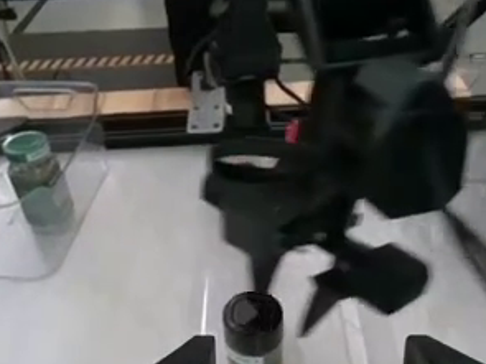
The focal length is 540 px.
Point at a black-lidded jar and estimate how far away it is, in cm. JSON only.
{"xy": [254, 353], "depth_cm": 38.0}
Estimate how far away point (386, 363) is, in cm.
48.0
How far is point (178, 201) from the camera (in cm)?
66.5
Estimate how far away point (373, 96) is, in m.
0.279
